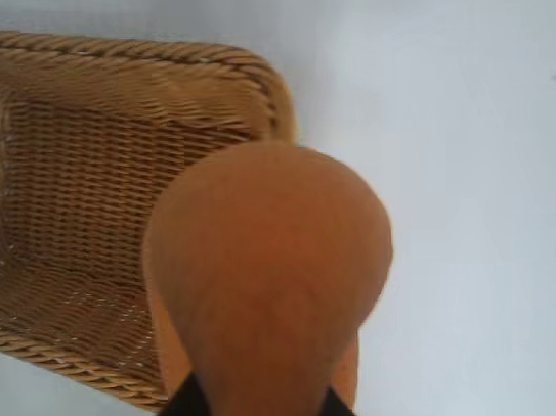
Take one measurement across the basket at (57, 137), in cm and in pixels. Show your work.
Physical span ≈ 18.7 cm
Edges: (86, 384), (110, 39)
Span in the image = sqrt((110 - 86)^2 + (384 - 39)^2) = 346 px
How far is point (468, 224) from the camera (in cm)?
30.1
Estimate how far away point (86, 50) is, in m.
0.280
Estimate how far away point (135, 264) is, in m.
0.371
